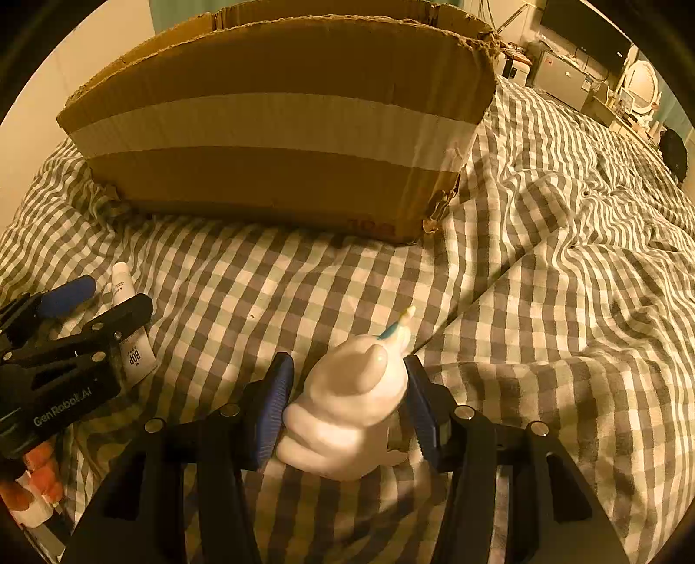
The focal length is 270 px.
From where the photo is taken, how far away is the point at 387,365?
92 mm

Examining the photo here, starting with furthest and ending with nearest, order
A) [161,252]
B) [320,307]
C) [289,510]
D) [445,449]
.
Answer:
[161,252] → [320,307] → [289,510] → [445,449]

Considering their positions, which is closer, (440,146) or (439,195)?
(440,146)

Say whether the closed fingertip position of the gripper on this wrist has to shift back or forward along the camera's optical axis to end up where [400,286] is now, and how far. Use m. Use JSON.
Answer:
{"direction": "forward", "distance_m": 0.025}

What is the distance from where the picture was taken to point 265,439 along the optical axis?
0.230 ft

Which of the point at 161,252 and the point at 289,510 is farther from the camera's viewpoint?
the point at 161,252

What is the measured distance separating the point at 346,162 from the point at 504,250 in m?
0.123

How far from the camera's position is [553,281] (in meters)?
0.133

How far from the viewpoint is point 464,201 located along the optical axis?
7.46 inches

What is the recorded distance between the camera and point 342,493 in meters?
0.098

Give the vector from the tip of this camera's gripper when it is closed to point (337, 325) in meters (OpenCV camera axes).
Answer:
(-0.007, -0.017, 0.018)

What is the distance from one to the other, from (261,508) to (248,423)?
0.066m

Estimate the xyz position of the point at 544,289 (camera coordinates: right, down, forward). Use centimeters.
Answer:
(12.4, -0.1, 13.5)

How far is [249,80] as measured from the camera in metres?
0.077

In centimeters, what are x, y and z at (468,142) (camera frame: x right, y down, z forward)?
(5.4, -6.6, 9.7)

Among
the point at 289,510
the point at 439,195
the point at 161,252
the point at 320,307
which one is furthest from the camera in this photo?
the point at 161,252

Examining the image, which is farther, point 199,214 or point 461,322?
point 199,214

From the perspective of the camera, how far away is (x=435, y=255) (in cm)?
16.7

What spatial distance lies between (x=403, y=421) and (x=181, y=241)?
0.641 ft

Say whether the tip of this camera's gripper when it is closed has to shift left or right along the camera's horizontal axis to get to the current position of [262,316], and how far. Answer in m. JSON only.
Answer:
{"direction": "left", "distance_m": 0.052}

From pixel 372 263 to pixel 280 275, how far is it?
0.059 m

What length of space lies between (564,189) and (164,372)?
13.75 inches

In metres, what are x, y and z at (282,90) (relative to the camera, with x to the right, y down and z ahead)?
(-0.026, -0.080, 0.082)

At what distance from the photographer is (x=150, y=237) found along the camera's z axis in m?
0.184

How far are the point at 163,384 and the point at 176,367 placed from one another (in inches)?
0.63

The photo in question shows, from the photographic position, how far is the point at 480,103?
0.074 meters

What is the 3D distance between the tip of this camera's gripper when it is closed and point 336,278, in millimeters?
54
